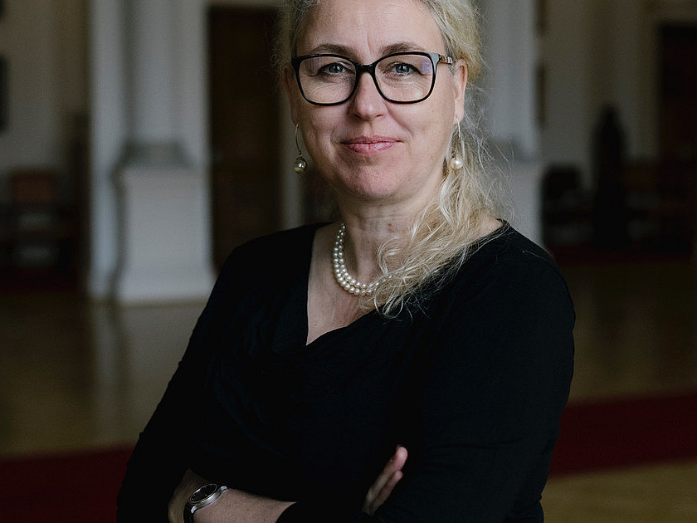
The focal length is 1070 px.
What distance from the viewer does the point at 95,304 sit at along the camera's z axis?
9939mm

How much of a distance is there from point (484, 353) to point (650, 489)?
342 centimetres

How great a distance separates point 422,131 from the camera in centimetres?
161

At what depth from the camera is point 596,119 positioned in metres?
15.6

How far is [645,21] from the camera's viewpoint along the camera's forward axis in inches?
620

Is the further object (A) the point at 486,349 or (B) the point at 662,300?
(B) the point at 662,300

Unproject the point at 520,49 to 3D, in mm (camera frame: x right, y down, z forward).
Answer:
(1831, -2255, 11315)

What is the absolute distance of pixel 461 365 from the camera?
57.3 inches

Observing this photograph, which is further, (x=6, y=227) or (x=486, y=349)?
(x=6, y=227)

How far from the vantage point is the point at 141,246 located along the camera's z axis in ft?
32.3

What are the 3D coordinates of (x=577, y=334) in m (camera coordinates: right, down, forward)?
(1.73, 0.55, 8.06)

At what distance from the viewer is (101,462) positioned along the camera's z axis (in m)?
4.80

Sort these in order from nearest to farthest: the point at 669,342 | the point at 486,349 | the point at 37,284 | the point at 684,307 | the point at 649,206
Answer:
1. the point at 486,349
2. the point at 669,342
3. the point at 684,307
4. the point at 37,284
5. the point at 649,206

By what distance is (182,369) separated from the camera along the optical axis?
189cm

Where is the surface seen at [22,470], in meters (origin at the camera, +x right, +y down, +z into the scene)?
(-1.42, 0.91, 4.74)

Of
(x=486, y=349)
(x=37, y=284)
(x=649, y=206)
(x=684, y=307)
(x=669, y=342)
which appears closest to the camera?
(x=486, y=349)

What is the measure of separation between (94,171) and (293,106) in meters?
8.71

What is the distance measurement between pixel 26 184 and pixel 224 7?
3.31 metres

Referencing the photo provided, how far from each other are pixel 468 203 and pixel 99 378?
5213mm

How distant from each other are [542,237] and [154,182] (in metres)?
6.10

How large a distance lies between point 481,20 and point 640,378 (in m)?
4.89

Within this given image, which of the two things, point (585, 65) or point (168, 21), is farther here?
point (585, 65)

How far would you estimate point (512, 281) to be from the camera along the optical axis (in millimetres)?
1512
